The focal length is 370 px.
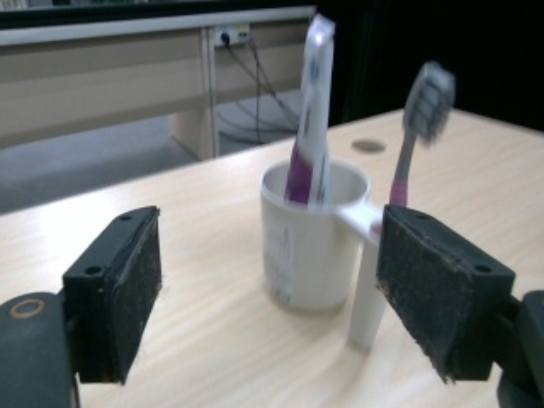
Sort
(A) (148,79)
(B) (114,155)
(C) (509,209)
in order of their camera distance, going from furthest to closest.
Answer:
(B) (114,155) > (A) (148,79) > (C) (509,209)

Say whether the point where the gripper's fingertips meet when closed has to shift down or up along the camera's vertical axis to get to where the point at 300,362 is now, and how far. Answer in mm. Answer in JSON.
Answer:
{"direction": "down", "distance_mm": 96}

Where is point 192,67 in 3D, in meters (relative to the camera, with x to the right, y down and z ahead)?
(-0.368, -0.635, 1.687)

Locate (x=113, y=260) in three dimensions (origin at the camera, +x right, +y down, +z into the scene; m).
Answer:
(-0.031, 0.011, 0.070)

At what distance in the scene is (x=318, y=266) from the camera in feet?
0.835

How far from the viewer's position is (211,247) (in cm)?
34.5

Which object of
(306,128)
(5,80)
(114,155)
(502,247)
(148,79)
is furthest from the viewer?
(114,155)

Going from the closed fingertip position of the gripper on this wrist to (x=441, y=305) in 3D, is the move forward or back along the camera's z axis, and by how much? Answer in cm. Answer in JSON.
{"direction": "back", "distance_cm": 3.8}

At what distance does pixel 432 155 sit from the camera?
531mm

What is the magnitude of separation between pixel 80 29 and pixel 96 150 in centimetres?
101.5

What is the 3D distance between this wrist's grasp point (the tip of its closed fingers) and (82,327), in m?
0.062

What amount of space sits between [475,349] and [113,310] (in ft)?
0.224

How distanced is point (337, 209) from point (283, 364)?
10.7 centimetres

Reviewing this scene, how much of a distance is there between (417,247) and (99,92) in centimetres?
169.8

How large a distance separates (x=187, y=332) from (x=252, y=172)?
0.844 ft

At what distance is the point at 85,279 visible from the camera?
2.50 inches

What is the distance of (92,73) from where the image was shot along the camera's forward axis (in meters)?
1.467

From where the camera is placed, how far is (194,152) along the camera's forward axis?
7.031ft

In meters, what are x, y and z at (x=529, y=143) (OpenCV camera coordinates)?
(0.373, -0.088, 0.566)

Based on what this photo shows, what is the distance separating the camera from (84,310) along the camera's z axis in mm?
65

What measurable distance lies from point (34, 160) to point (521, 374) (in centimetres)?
255.0

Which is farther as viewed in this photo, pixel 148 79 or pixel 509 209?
pixel 148 79

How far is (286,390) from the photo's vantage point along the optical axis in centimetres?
22.7

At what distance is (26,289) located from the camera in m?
0.290

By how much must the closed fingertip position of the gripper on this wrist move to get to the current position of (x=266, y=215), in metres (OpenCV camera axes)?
(-0.005, 0.000, 0.144)

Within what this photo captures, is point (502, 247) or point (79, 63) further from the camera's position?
point (79, 63)

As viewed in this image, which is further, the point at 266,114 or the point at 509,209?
the point at 266,114
